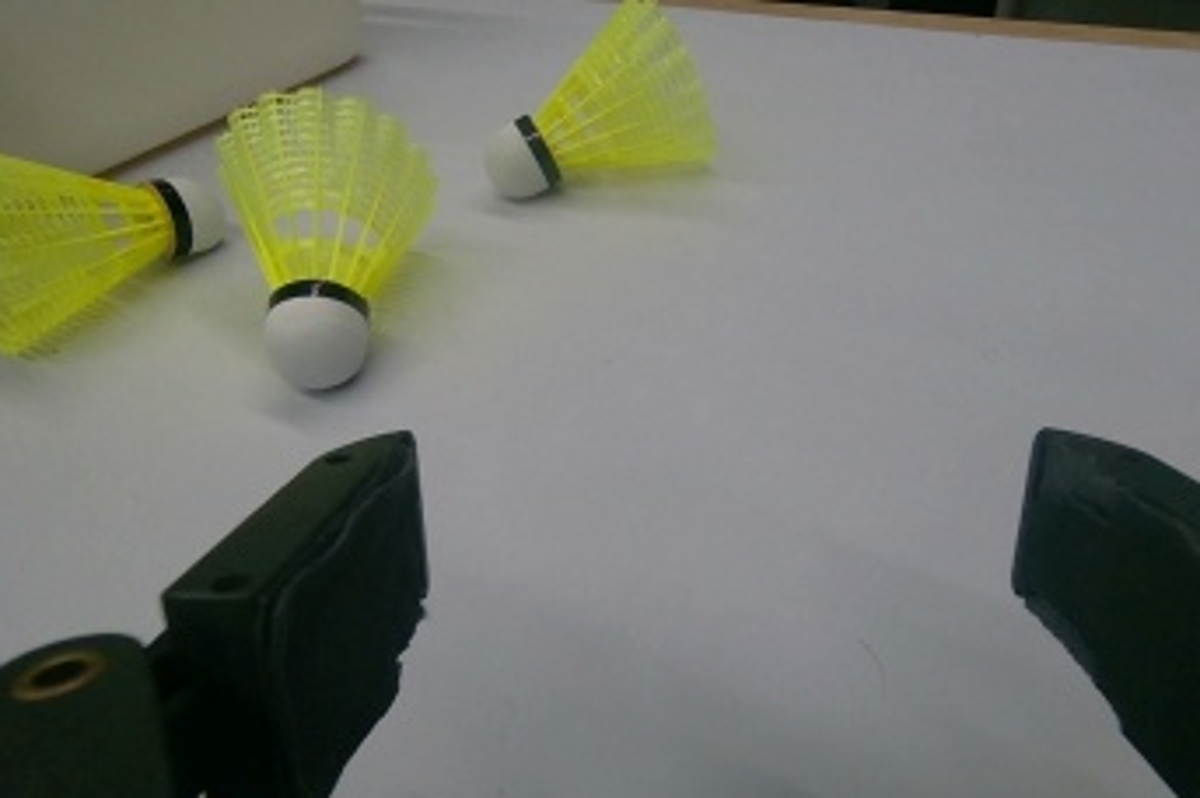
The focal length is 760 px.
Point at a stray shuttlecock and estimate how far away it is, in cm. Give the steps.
Pixel: (50, 232)
Endpoints: (40, 349), (69, 173)
Apparent size = √((69 − 40)² + (349 − 173)²) = 178 px
True size ≈ 5.8 cm
Depth = focal length × true size / apparent size = 760 × 5.8 / 178 = 24.8 cm
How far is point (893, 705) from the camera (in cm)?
13.7
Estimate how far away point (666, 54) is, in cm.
26.2
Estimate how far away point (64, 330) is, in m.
0.247
